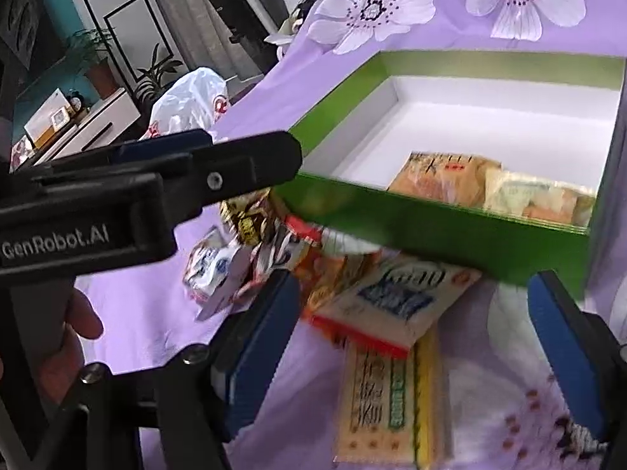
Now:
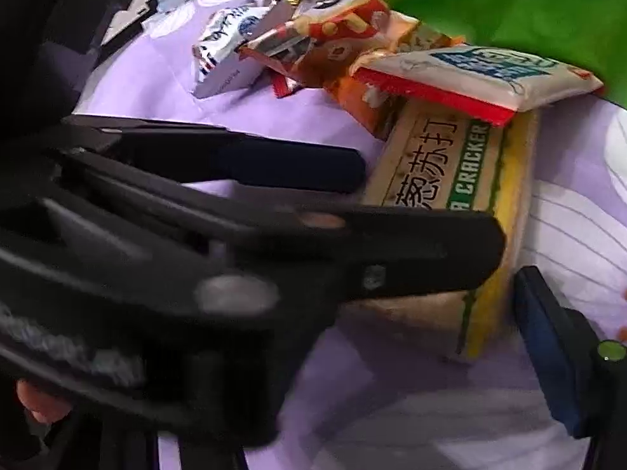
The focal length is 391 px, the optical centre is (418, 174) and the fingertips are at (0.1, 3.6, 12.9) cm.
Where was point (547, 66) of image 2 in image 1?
[437, 283]
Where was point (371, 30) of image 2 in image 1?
[316, 276]
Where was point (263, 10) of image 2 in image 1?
[231, 251]
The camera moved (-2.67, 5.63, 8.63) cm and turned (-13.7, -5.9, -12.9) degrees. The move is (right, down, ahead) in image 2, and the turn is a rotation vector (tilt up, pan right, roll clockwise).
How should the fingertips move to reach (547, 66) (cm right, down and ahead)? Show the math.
In image 1: (437, 283)
Lens distortion: too large to triangulate
Depth ≈ 14.6 cm
Right of the camera ≈ 5.2 cm
Down from the camera ≈ -4.3 cm
From the fingertips = (right, down, depth) - fingertips = (5.2, -4.3, 14.6) - (0.1, 3.6, 12.9) = (5.1, -7.9, 1.7) cm
If I closed now, would that point be between the fingertips? no
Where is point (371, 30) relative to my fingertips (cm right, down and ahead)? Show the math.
In image 1: (316, 276)
Lens distortion: too large to triangulate
Depth ≈ 16.6 cm
Right of the camera ≈ -2.1 cm
Down from the camera ≈ -6.5 cm
From the fingertips = (right, down, depth) - fingertips = (-2.1, -6.5, 16.6) - (0.1, 3.6, 12.9) = (-2.2, -10.1, 3.7) cm
If I closed now, would that point be between the fingertips? no
